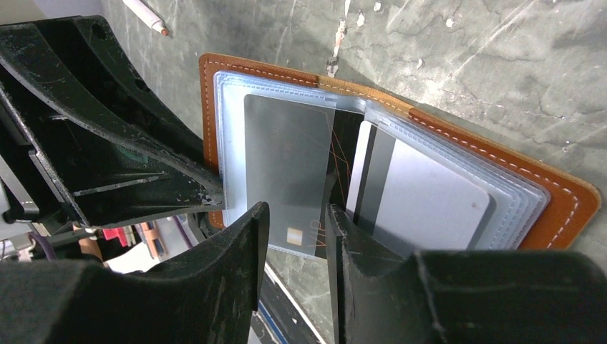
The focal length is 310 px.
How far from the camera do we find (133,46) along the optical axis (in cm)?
40.1

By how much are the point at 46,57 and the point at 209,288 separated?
0.143 metres

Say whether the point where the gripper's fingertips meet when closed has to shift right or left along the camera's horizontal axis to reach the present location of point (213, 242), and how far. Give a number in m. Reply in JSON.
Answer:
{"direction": "left", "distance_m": 0.023}

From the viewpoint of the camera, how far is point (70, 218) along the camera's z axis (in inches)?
6.52

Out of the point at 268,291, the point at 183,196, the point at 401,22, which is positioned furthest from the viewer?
the point at 268,291

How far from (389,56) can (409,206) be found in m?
0.056

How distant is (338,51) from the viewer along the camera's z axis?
13.3cm

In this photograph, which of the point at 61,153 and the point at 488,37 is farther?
the point at 61,153

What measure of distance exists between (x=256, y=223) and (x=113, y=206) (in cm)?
10.9

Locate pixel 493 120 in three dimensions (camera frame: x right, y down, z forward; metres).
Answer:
(0.056, -0.015, 0.093)

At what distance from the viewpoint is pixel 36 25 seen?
14.3cm

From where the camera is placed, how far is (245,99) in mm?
139

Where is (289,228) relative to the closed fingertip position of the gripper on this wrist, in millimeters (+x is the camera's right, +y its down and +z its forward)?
(-5, 12, 15)

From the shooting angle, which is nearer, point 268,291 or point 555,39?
point 555,39

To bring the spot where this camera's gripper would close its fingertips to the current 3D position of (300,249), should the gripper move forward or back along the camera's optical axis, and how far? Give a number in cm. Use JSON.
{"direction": "forward", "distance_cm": 2.1}

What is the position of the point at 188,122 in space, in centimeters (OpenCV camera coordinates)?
(-12.2, -4.9, 31.3)

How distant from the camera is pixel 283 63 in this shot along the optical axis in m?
0.165

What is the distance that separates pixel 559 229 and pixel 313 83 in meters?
0.097

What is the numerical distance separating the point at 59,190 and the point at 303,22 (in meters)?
0.148

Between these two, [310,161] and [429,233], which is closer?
[429,233]

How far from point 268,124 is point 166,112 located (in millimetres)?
71

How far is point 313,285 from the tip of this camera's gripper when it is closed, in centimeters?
8.4

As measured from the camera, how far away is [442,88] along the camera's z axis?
0.336 feet

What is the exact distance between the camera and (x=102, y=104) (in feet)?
0.490

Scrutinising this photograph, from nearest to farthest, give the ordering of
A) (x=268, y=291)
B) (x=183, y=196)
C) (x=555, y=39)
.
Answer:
(x=555, y=39) → (x=183, y=196) → (x=268, y=291)

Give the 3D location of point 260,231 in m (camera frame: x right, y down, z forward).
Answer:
(-0.019, 0.023, 0.120)

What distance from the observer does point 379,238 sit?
0.438ft
